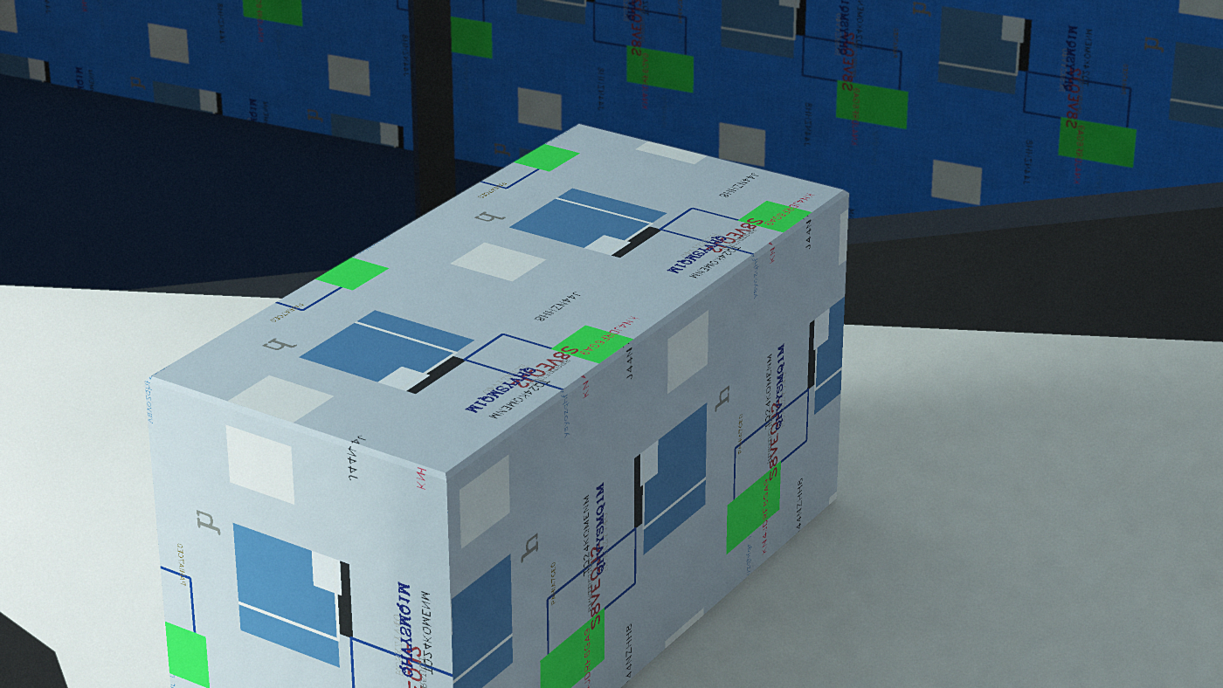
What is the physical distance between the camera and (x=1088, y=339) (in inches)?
25.26

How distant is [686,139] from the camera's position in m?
3.651

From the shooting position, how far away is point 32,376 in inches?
24.64

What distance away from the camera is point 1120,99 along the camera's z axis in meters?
3.373

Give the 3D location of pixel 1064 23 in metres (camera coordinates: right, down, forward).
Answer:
(0.538, -0.381, 3.362)

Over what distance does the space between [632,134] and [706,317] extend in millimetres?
3186

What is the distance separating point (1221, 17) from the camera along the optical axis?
327.6 centimetres

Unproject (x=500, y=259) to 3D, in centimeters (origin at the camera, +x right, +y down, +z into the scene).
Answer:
(-2.0, -1.5, 51.7)

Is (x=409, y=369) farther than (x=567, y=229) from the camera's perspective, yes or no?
No

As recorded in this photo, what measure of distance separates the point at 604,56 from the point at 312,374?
319.7 cm

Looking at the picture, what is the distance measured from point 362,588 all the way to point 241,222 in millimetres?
3202

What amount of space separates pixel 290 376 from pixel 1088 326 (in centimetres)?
57.0

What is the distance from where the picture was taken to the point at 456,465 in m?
0.449

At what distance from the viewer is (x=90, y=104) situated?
3990 mm

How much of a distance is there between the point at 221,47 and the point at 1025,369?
3.363 meters

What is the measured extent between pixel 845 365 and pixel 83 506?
171 mm

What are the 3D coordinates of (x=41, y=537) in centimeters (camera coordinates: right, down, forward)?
(-11.4, 3.9, 56.4)

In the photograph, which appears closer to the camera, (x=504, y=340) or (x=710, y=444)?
(x=504, y=340)

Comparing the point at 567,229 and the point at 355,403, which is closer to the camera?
the point at 355,403

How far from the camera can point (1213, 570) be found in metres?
0.553

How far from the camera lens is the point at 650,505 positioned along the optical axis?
0.507m
